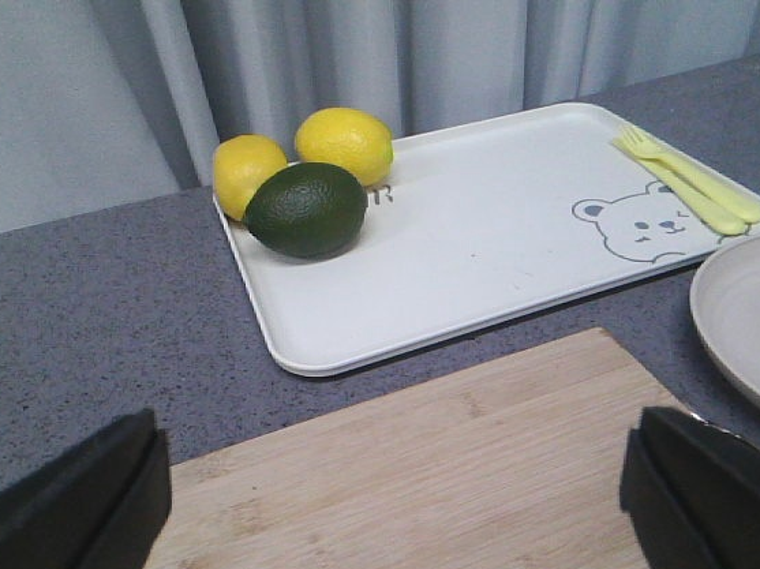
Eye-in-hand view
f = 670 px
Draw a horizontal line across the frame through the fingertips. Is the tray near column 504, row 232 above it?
Yes.

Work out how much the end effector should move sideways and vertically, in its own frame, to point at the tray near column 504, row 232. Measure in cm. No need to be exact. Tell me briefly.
Move 9 centimeters to the right and 6 centimeters down.

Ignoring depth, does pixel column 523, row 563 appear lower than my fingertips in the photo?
Yes.

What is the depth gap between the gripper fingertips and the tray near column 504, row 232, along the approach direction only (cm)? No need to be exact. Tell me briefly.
39 centimeters along the approach axis.

